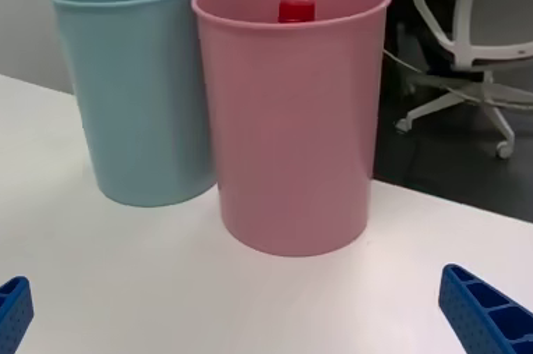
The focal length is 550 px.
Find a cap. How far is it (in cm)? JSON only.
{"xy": [296, 10], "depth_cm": 45.8}
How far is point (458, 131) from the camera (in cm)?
230.3
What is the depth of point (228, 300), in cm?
45.6
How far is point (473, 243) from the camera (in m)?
0.497
